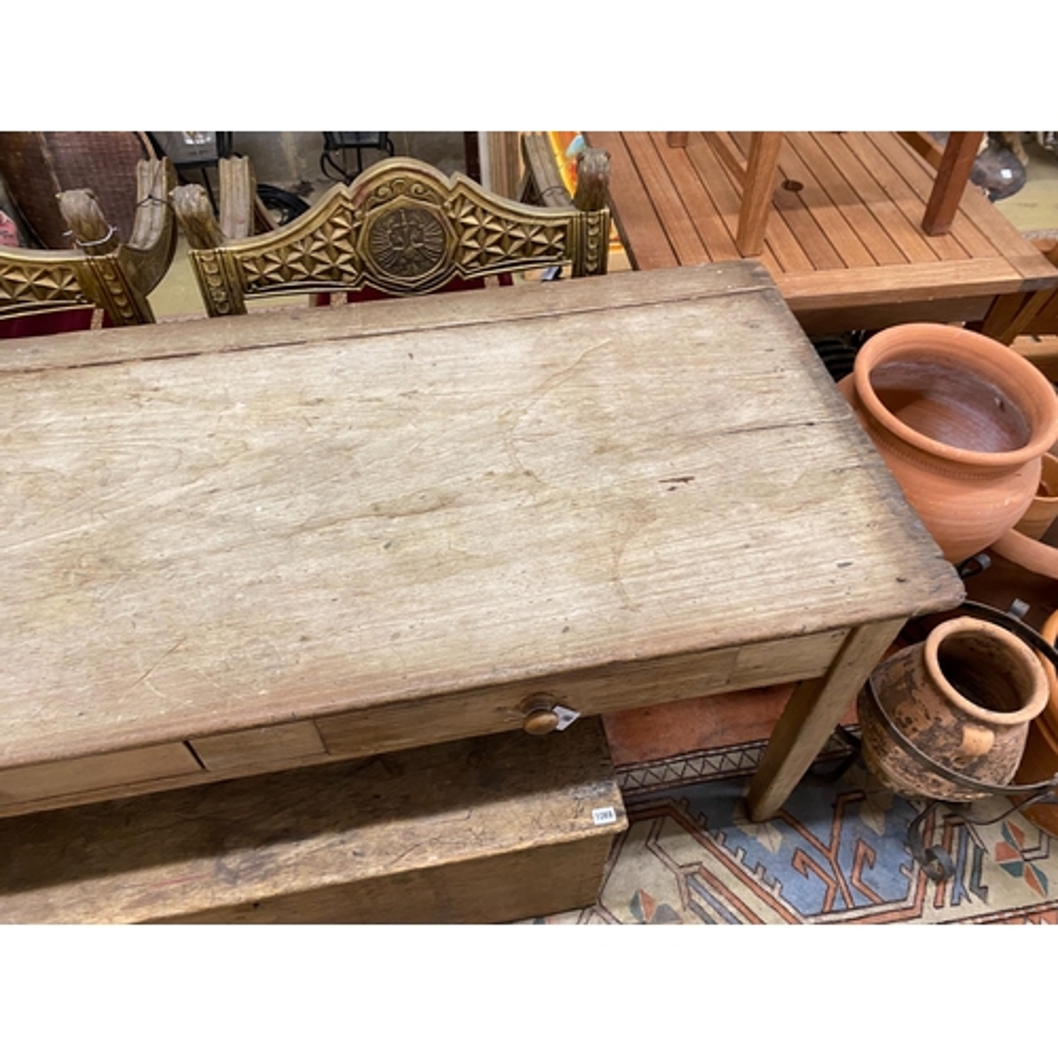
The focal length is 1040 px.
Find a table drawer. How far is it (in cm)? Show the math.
Pixel: (578, 695)
Endpoints: (324, 737), (836, 648)
Apparent span = sqrt((836 - 324)^2 + (737 - 648)^2) = 520 px
True span ≈ 59.5 cm
Depth = focal length * true span / apparent span = 1040 * 59.5 / 520 = 119.0 cm
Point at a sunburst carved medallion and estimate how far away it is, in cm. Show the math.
Pixel: (407, 242)
Endpoints: (362, 244), (451, 242)
Apparent span = sqrt((451 - 362)^2 + (244 - 242)^2) = 89 px
True span ≈ 12.5 cm
Depth = focal length * true span / apparent span = 1040 * 12.5 / 89 = 146.1 cm
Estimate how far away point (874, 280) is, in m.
1.77
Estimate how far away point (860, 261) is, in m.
1.80
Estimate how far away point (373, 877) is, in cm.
127.6
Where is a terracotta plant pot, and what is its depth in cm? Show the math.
Pixel: (953, 709)
Endpoints: (877, 775), (1027, 646)
Apparent span = sqrt((1027 - 877)^2 + (775 - 646)^2) = 198 px
True span ≈ 28.3 cm
Depth = focal length * true span / apparent span = 1040 * 28.3 / 198 = 148.6 cm
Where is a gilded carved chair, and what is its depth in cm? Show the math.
Pixel: (388, 235)
Endpoints: (189, 248), (608, 223)
Apparent span = sqrt((608 - 189)^2 + (248 - 223)^2) = 420 px
True span ≈ 59.0 cm
Depth = focal length * true span / apparent span = 1040 * 59.0 / 420 = 146.1 cm
